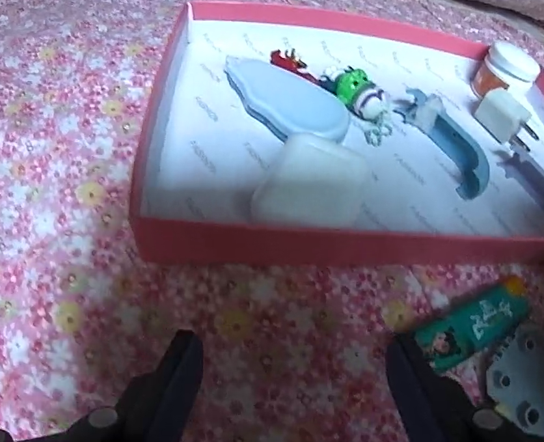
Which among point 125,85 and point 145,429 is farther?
point 125,85

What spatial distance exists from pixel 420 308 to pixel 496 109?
0.150m

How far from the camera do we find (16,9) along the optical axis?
344mm

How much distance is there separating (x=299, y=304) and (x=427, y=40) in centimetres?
21.9

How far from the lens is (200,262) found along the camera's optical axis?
160mm

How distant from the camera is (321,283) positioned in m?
0.163

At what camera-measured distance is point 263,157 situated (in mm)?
194

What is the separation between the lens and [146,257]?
0.508ft

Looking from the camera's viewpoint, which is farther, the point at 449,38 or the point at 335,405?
the point at 449,38

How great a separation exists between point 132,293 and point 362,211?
109 millimetres

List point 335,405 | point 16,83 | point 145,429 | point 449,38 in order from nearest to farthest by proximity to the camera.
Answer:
point 145,429
point 335,405
point 16,83
point 449,38

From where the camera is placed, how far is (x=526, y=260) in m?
0.175

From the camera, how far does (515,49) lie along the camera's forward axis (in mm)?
233

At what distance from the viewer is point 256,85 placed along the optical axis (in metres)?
0.204

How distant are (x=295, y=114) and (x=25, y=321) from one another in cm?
15.7

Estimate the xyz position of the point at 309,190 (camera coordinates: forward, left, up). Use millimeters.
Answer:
(162, -15, 12)

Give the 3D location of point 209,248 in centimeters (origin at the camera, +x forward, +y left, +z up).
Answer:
(15.0, 2.4, -1.1)

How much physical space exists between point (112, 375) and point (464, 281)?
0.519 ft

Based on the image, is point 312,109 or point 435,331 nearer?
point 435,331

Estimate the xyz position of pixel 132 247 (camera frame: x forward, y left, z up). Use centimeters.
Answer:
(16.3, 6.0, -1.1)

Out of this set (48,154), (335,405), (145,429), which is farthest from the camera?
(48,154)

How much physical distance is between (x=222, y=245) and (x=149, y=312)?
0.130ft

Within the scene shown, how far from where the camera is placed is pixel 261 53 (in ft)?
0.811
